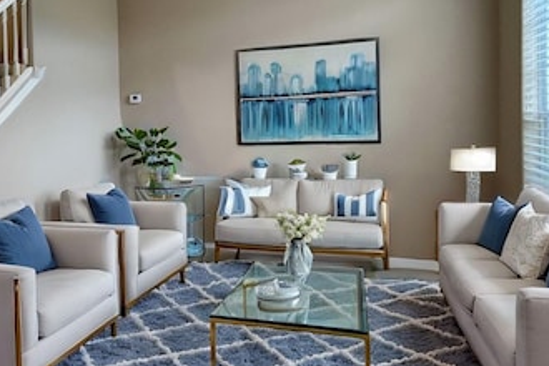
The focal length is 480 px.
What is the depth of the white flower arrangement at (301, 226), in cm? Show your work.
Edges: (275, 220), (326, 224)
Physical span ≈ 30.6 cm
Span in the image = √((326 − 275)² + (224 − 220)²) = 51 px
Distance from the camera = focal length × physical span / span in the image = 480 × 30.6 / 51 = 288.0 cm
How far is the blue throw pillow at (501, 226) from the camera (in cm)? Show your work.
Edges: (507, 200), (487, 249)
Physical span ≈ 35.4 cm
Span in the image = √((507 − 487)² + (249 − 200)²) = 53 px
Distance from the camera = focal length × physical span / span in the image = 480 × 35.4 / 53 = 320.6 cm
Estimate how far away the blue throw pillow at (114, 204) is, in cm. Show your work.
Edges: (88, 207), (131, 207)
Physical span ≈ 33.5 cm
Span in the image = 131 − 88 = 43 px
Distance from the camera = focal length × physical span / span in the image = 480 × 33.5 / 43 = 374.0 cm
